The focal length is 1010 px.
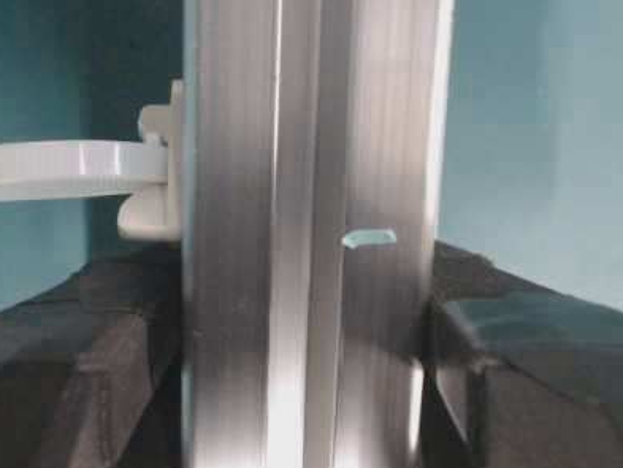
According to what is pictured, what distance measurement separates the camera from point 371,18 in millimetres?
110

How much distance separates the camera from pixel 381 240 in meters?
0.116

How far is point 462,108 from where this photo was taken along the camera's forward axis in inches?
6.64

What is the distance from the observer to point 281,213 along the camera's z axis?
11.4cm

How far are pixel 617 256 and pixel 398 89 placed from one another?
8.0cm

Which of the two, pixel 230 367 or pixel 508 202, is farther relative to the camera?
pixel 508 202

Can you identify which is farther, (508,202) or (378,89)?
(508,202)

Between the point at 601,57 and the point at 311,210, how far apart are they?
7.5cm

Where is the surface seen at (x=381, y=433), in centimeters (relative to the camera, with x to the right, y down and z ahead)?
(0.8, 2.4, 12.2)

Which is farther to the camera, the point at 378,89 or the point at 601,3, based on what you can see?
the point at 601,3

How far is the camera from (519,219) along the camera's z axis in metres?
0.174

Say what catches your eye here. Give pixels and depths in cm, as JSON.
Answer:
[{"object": "rail", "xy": [311, 57], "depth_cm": 11.0}]

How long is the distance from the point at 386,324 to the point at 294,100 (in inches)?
1.12

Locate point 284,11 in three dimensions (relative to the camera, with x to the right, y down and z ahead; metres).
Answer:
(-0.003, -0.024, 0.109)

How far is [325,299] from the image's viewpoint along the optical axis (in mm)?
117

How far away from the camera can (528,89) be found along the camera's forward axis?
0.168m

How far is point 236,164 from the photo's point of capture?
0.368 feet

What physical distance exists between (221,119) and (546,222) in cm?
8.2
